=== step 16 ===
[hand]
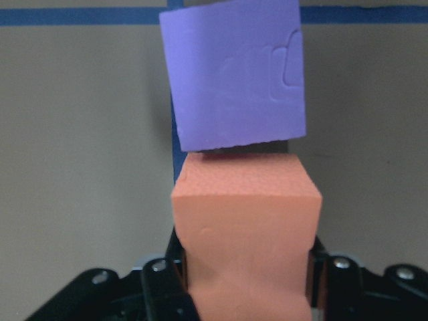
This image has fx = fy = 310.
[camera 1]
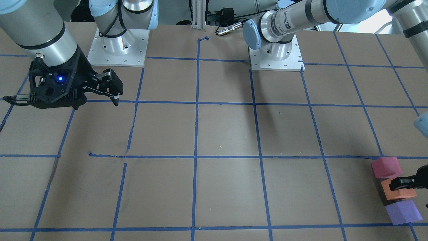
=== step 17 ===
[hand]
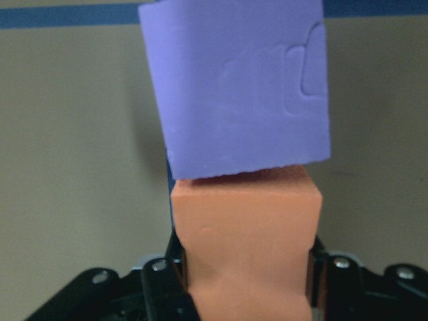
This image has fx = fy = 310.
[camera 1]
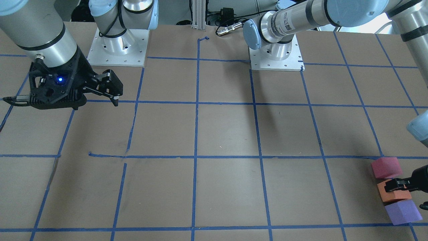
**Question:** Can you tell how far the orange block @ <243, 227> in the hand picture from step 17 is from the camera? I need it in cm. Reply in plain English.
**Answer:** Approximately 11.8 cm.

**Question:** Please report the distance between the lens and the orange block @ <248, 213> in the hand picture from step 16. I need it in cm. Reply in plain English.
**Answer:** Somewhere near 11.8 cm.

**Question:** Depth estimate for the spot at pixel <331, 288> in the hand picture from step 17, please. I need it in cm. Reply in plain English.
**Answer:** Maybe 9.4 cm.

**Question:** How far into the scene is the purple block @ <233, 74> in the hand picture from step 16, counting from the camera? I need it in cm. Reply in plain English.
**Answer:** 12.7 cm, roughly.

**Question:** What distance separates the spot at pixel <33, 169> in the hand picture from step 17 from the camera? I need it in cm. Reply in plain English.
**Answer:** Roughly 17.8 cm.

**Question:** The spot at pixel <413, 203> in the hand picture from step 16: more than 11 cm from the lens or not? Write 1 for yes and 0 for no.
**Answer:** 1

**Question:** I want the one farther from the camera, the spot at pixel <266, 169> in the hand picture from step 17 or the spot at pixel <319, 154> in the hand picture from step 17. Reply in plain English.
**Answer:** The more distant is the spot at pixel <266, 169> in the hand picture from step 17.

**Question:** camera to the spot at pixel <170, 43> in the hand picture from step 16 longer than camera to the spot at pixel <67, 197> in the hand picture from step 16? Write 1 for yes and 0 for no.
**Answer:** 0

